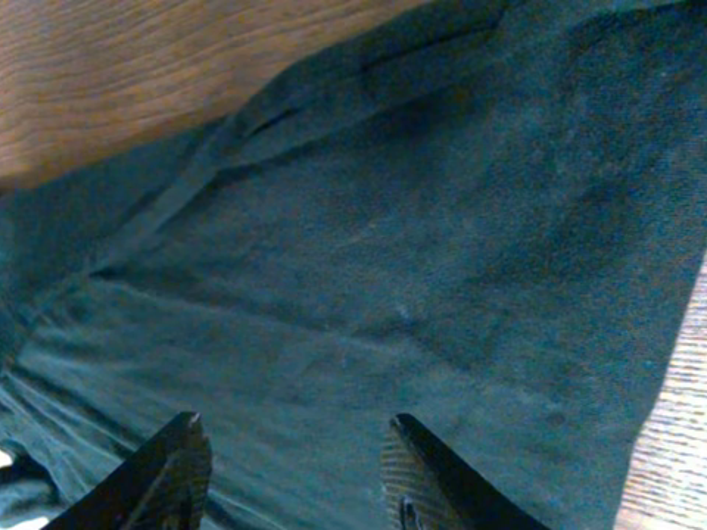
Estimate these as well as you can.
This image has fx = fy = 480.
Query: Looking at the image, does the dark fabric @ 410,243 sit to the right of the end effector? Answer yes or no.
Result: yes
Query: In the camera on the hand, the dark fabric @ 410,243 is how much up or down from the gripper center line? I need it in cm.
Result: up by 1.3
Query: What distance separates the dark fabric @ 410,243 from the camera? I need it in cm. Digits only.
Result: 15.5
